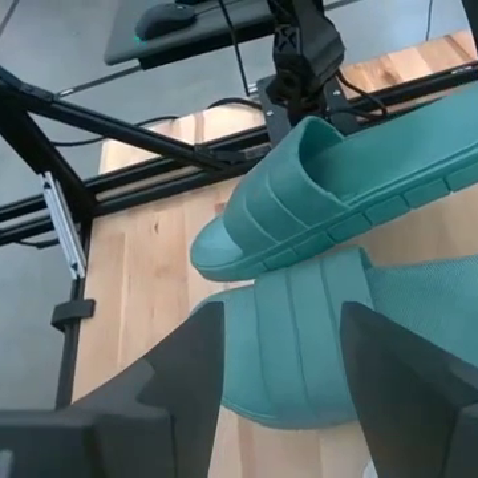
**Question:** With 540 mm more along my pointing direction, would I still be short of the teal slide at 352,179? Answer yes or no.
**Answer:** no

**Question:** Gripper aimed at the teal slide at 352,179, within 36 mm? Answer yes or no.
**Answer:** no

